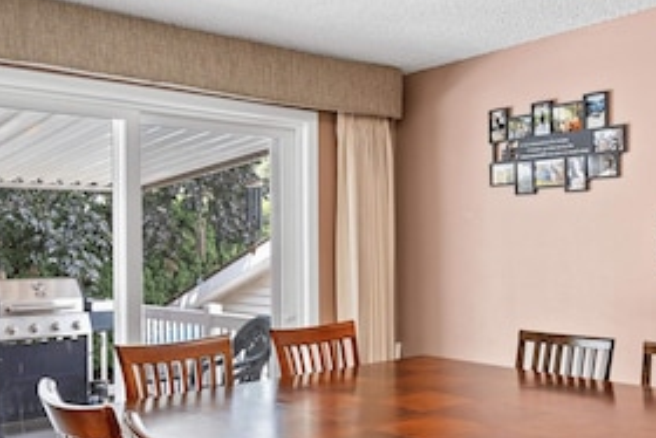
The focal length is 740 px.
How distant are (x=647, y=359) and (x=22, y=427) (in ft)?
8.59

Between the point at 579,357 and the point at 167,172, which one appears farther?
the point at 167,172

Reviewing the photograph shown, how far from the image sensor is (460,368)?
289 centimetres

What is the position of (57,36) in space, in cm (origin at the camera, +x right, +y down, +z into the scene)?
(-107, -72, 312)

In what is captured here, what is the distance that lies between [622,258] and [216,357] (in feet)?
6.01

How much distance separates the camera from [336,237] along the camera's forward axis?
414 cm

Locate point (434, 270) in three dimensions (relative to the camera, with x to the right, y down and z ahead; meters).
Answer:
(0.62, 0.30, 4.19)

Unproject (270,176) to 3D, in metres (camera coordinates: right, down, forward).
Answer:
(-0.30, -0.22, 4.08)

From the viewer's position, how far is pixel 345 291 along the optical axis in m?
4.08

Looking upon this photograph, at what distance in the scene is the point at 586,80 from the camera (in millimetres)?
3422

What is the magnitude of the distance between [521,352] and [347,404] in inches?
38.8

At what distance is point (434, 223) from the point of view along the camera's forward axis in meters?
4.20

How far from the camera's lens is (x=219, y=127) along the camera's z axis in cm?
385

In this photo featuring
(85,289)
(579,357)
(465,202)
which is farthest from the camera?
(465,202)

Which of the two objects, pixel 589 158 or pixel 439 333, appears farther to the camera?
pixel 439 333

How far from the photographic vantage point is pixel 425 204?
426 centimetres

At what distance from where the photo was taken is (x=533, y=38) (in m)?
3.64

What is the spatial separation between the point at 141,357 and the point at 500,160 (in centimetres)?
210

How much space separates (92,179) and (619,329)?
2.45 metres

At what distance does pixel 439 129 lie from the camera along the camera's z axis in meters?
4.19

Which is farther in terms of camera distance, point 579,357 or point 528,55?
point 528,55

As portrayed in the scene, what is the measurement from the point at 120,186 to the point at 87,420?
206 centimetres

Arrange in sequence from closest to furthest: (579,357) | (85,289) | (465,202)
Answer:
1. (579,357)
2. (85,289)
3. (465,202)
